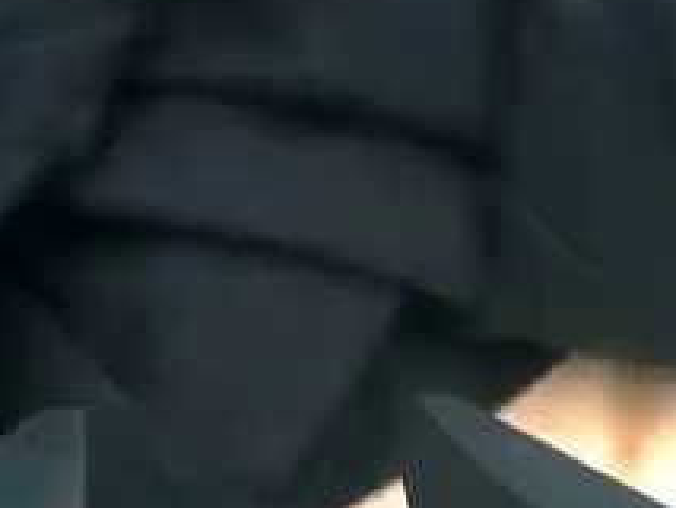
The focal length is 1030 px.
For this image, determine the depth of the surface at 436,484. [centimetres] Answer: 10.0 cm
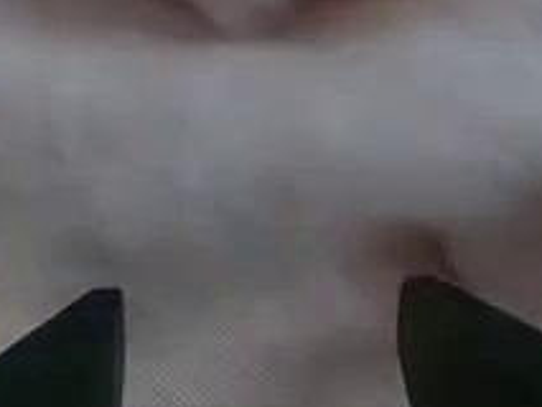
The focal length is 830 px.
For this image, determine the depth of the surface at 321,370. [centimetres] Answer: 16.2 cm
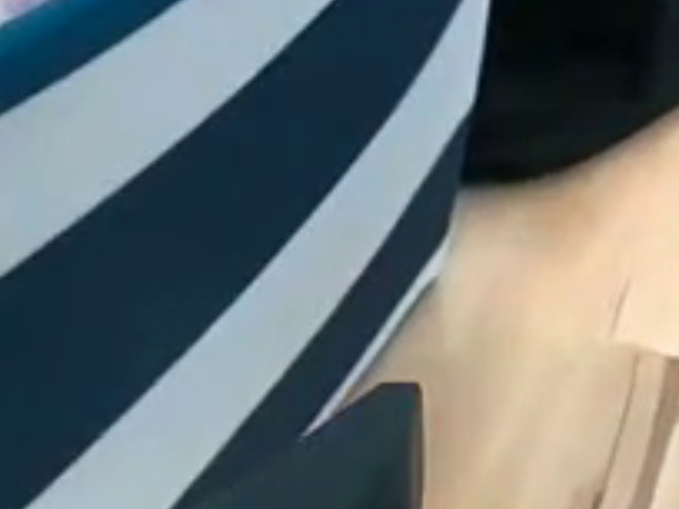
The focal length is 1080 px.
For this image, determine the depth of the surface at 617,81. [centimetres] Answer: 52.0 cm
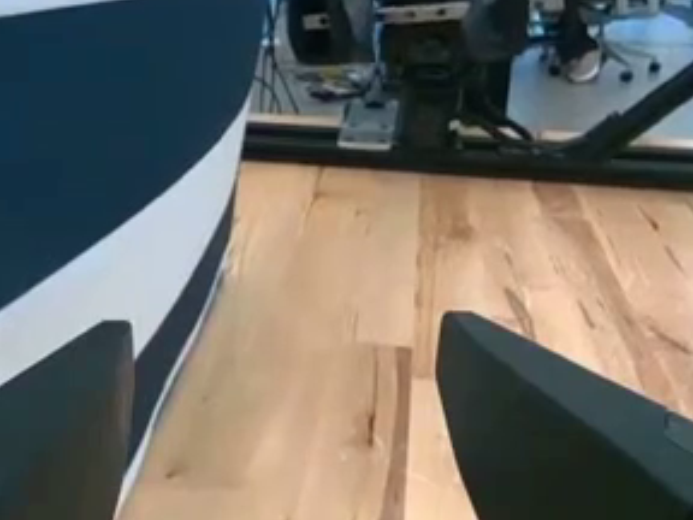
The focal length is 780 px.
For this image, determine the depth of the surface at 419,261. [centimetres] Answer: 53.0 cm
